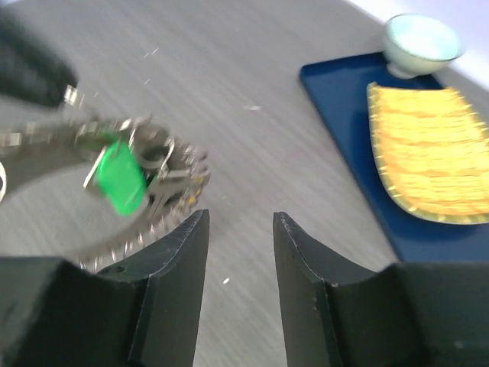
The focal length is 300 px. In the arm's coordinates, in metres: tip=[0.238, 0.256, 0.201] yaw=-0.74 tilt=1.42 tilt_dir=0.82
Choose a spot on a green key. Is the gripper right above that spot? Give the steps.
Green key: pixel (121, 181)
Going straight down, the gripper lands at: (231, 293)
Gap right in the image ≈ -0.057 m
Gap up in the image ≈ 0.010 m
Image right, in the arm's axes = (cos(yaw), sin(yaw)) = (cos(-0.74), sin(-0.74)) = (0.738, -0.674)
Image up, in the arm's axes = (-sin(yaw), cos(yaw)) = (0.674, 0.738)
Move = gap right × image right + gap up × image up = -0.057 × (0.738, -0.674) + 0.010 × (0.674, 0.738) = (-0.035, 0.046) m
New position = tip + move = (0.238, 0.256) + (-0.035, 0.046) = (0.203, 0.302) m
Distance to move = √((-0.035)² + 0.046²) = 0.058 m
Lined up (within 0.02 m)? 0.058 ≥ 0.02, so no
